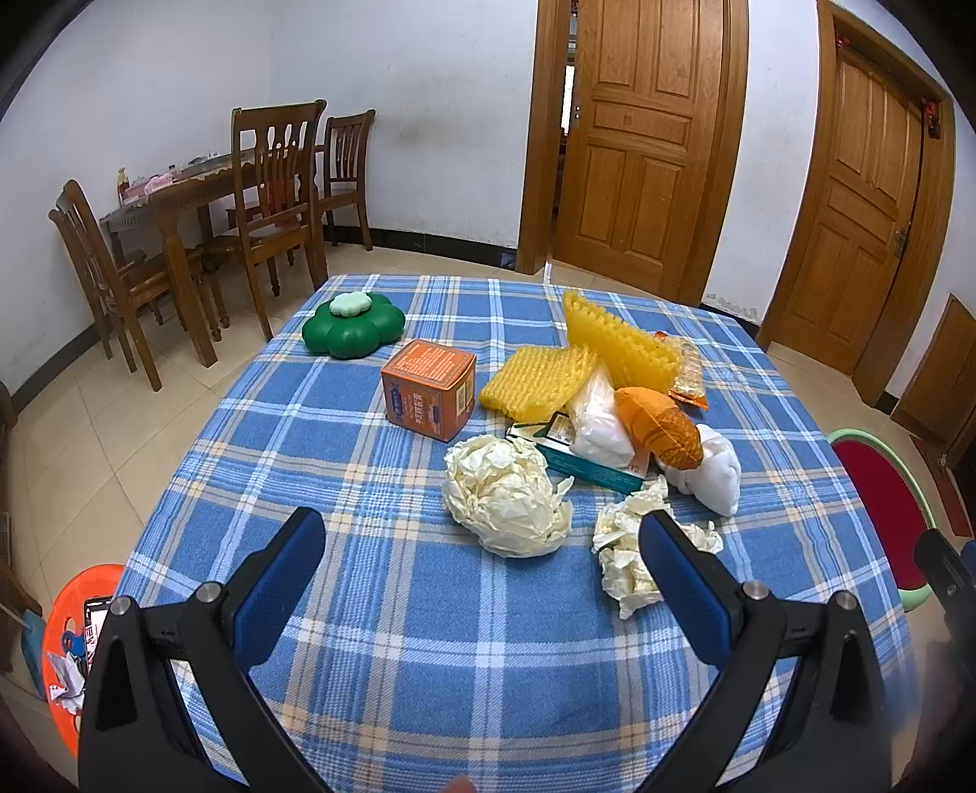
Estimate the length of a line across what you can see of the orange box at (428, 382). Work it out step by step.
Actual span ≈ 6.0 cm
Edges: (414, 430), (440, 345)
Apparent span = √((440 − 414)² + (430 − 345)²) = 89 px
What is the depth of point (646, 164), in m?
1.529
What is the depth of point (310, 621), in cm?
14.7
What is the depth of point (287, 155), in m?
1.009
